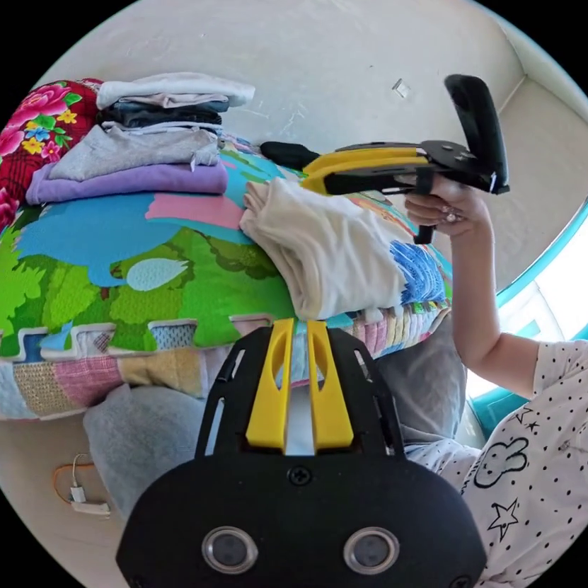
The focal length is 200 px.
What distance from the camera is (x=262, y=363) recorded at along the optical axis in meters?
0.087

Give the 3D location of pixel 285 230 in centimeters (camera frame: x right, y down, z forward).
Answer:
(-1.4, -10.2, 31.4)

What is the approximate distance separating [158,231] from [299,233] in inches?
9.10

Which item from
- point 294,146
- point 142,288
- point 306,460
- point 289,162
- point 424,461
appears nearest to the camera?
point 306,460

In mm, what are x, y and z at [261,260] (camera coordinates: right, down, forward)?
(-54, -55, 327)

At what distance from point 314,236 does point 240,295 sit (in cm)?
15.2

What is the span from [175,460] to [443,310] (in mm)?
805

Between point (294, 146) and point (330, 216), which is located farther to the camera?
point (294, 146)

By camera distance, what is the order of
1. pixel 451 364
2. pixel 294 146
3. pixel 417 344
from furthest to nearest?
pixel 294 146
pixel 417 344
pixel 451 364

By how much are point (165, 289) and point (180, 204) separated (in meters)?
0.218

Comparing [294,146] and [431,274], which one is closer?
[431,274]

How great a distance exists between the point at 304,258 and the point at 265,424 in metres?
0.249

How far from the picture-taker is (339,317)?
1.069 ft

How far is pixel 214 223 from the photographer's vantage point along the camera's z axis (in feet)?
1.123

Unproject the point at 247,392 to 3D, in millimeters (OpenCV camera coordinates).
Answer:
(-19, 39, 73)

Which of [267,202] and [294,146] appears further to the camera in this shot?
[294,146]

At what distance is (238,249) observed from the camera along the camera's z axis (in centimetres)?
32.3

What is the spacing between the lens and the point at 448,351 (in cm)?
52.2

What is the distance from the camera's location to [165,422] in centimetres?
13.6

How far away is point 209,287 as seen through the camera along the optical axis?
25.5 centimetres

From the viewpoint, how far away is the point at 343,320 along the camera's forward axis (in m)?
0.325

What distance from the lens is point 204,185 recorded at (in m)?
0.378

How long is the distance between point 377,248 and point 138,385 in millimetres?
414
